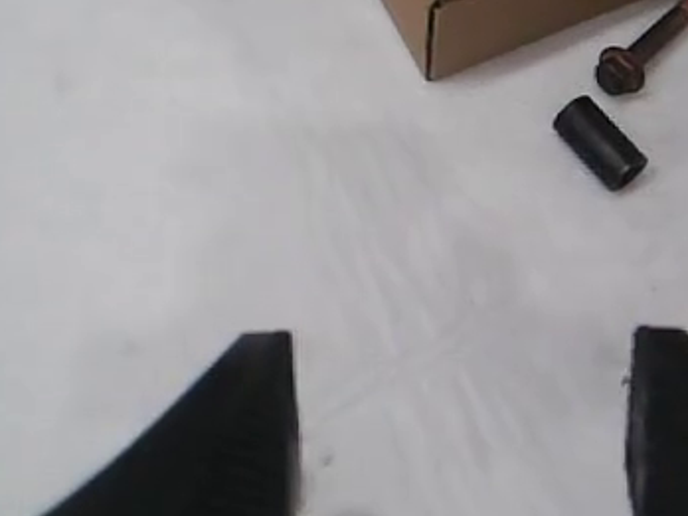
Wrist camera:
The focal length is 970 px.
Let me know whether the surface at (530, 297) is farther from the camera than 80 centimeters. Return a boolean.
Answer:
False
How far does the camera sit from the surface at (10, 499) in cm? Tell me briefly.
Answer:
The surface at (10, 499) is at a depth of 32.0 centimeters.
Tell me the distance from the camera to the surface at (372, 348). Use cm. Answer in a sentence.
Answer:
The distance from the camera to the surface at (372, 348) is 33.1 centimeters.
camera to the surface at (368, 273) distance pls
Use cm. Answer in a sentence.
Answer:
From the viewpoint of this photo, the surface at (368, 273) is 34.1 centimeters away.
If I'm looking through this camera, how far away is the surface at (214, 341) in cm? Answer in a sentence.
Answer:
As far as I can tell, the surface at (214, 341) is 33.5 centimeters from the camera.
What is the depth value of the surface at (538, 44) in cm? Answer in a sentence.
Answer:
Along the camera's viewing axis, the surface at (538, 44) is 37.2 centimeters out.
